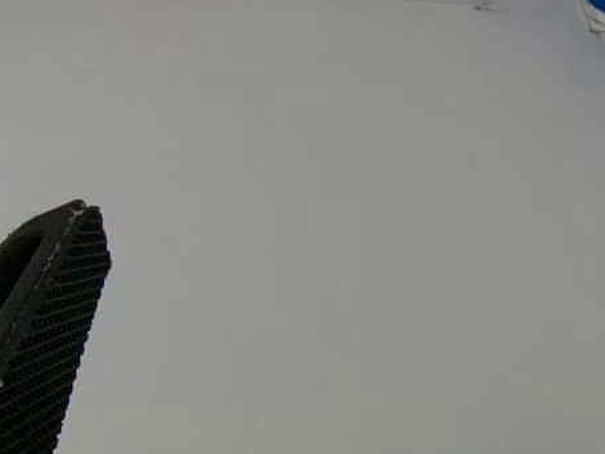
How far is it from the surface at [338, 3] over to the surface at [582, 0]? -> 0.15 m.
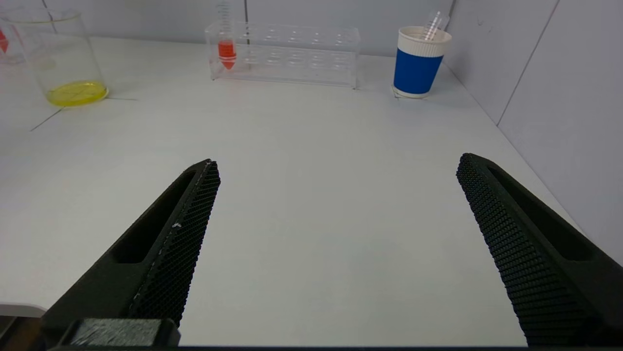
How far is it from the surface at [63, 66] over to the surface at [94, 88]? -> 0.04 m.
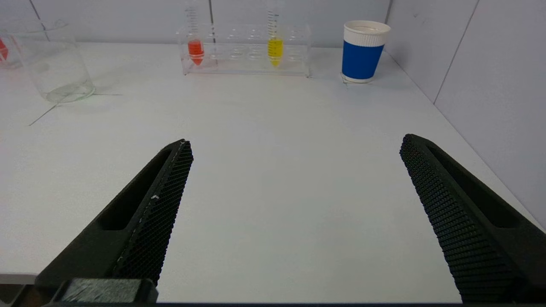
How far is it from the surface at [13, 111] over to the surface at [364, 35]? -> 0.55 m.
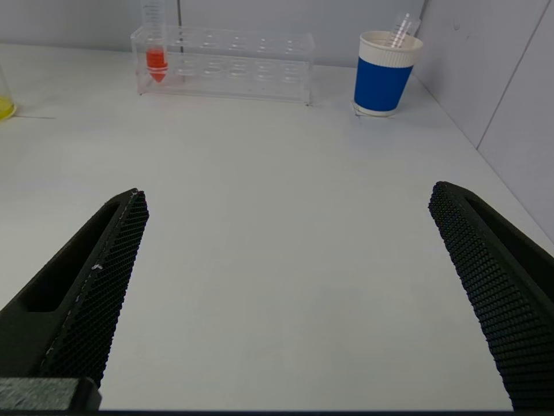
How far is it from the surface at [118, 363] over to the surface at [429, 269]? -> 0.23 m.
